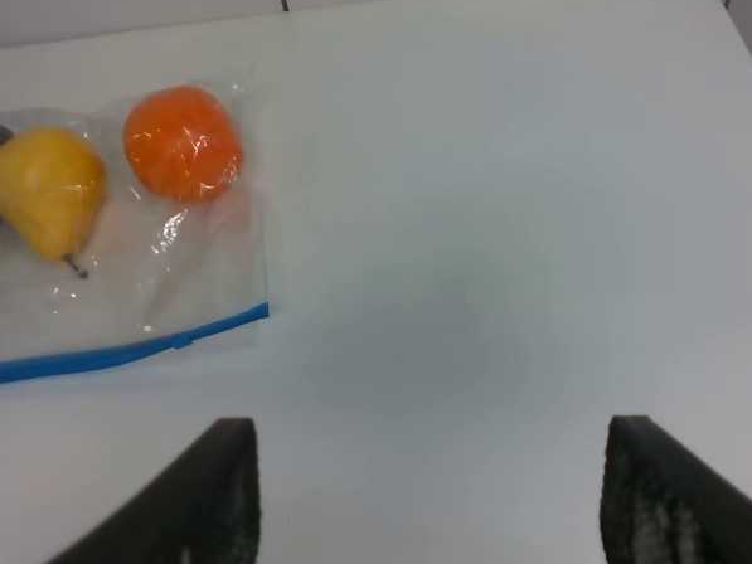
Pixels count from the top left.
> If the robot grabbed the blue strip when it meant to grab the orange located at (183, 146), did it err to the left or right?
Left.
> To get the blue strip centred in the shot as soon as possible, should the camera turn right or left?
Left.
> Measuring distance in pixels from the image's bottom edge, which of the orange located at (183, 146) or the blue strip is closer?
The blue strip.
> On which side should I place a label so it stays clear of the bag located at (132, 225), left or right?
Right.
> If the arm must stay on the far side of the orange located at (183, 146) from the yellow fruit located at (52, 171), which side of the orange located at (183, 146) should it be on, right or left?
Right.
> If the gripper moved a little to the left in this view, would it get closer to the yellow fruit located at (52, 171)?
Yes.
